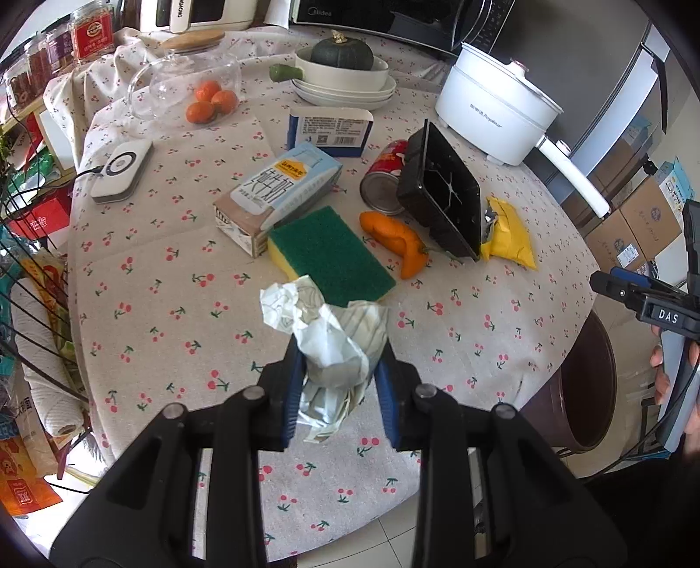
depth to the squash located at [343, 54]: 0.299 metres.
farther item, the cherry-print tablecloth located at [175, 332] vs the red can located at [385, 179]: The red can.
nearer of the point at [395, 236] and the point at [126, 327]: The point at [126, 327].
viewer distance to the green sponge located at [333, 258]: 0.196 metres.
measured distance the squash located at [343, 54] to the green sponge located at [333, 258]: 0.330 metres.
foreground pick, the point at [394, 215] vs the point at [239, 264]: The point at [239, 264].
the point at [257, 200] depth: 0.197 metres.
